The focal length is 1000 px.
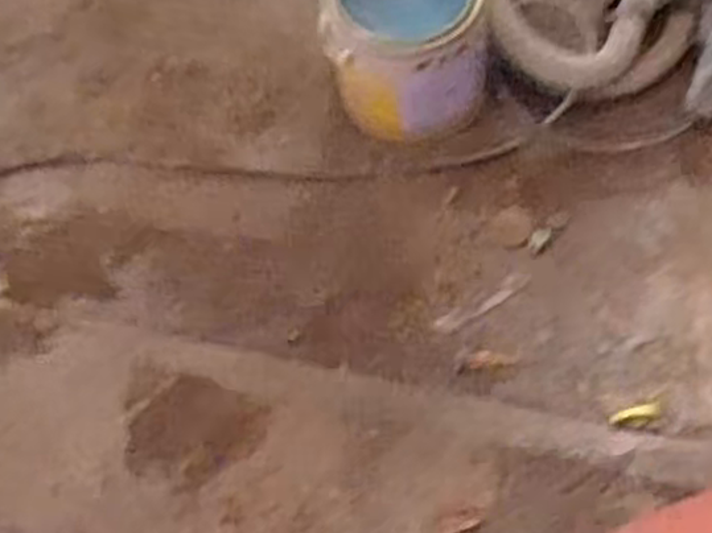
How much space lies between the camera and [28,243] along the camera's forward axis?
3.603ft

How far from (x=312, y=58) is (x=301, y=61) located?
1.3cm

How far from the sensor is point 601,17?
1.059m

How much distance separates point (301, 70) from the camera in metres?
1.093

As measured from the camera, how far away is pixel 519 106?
104.0 centimetres

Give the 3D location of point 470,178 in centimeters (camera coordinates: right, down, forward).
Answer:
(12.1, -9.2, 104.1)

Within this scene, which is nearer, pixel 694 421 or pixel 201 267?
pixel 694 421

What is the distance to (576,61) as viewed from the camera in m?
1.028

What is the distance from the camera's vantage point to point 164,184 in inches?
42.98

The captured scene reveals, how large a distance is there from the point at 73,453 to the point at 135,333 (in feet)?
0.433

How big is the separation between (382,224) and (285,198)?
0.351 feet

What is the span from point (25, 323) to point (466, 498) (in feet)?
1.560

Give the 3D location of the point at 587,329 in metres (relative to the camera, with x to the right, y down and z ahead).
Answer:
(0.226, 0.061, 0.955)

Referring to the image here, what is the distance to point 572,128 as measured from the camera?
1037 millimetres

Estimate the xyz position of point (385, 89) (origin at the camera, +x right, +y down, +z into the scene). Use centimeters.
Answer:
(3.1, -17.7, 100.8)

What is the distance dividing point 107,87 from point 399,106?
0.356 meters

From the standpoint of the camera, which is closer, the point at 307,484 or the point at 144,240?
the point at 307,484

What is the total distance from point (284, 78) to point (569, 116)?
0.308 metres

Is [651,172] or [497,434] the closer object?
[497,434]

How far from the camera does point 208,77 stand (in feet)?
3.762

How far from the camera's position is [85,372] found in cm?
98.1
